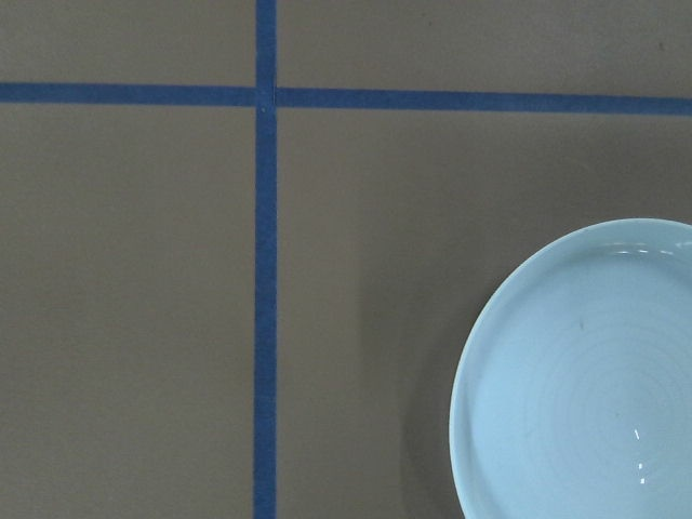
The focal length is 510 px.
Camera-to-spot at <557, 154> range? 25.2 centimetres
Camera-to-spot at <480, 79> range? 25.2 centimetres
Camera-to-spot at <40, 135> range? 22.9 centimetres
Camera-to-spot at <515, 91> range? 25.3 centimetres
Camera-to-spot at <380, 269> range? 23.8 centimetres
